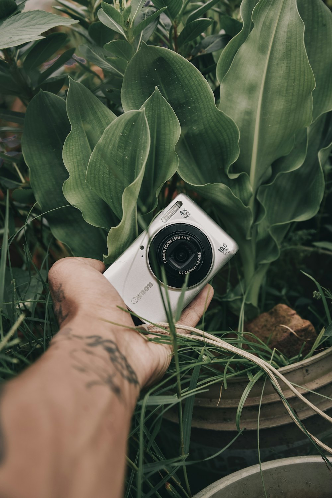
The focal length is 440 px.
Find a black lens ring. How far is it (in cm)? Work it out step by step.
Location: (170, 238)
Endpoints: (151, 240), (210, 268)
Apparent size = √((210 − 151)² + (268 − 240)²) = 65 px
Physical size ≈ 4.5 cm
Distance = focal length × physical size / apparent size = 440 × 4.5 / 65 = 30.5 cm
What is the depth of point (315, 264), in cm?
44.0
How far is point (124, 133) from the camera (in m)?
0.276
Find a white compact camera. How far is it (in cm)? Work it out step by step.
Location: (172, 254)
Endpoints: (124, 302), (213, 221)
Apparent size = √((213 − 124)² + (302 − 221)²) = 120 px
Physical size ≈ 8.3 cm
Distance = focal length × physical size / apparent size = 440 × 8.3 / 120 = 30.4 cm
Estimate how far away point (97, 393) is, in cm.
19.4
